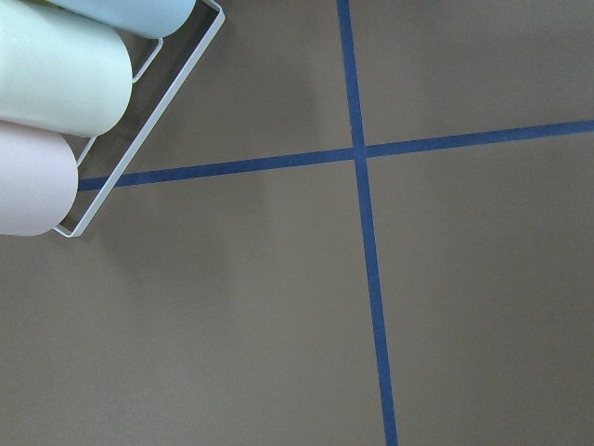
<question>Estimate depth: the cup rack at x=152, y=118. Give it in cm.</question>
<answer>about 35.5 centimeters</answer>
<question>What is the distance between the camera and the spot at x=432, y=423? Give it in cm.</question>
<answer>about 36.3 centimeters</answer>
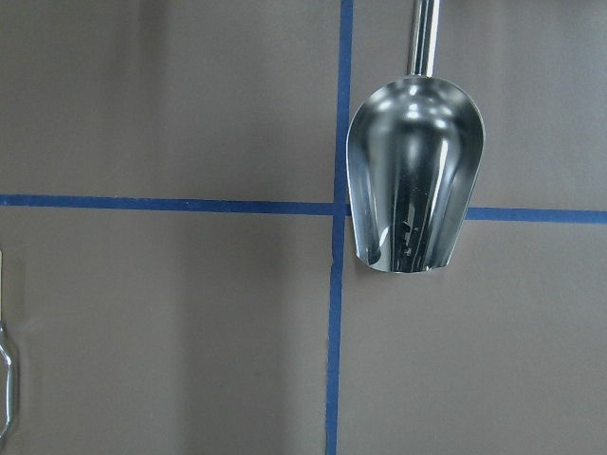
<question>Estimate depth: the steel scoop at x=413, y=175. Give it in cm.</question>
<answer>about 31.7 centimeters</answer>
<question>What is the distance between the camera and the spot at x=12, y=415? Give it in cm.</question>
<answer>about 37.8 centimeters</answer>
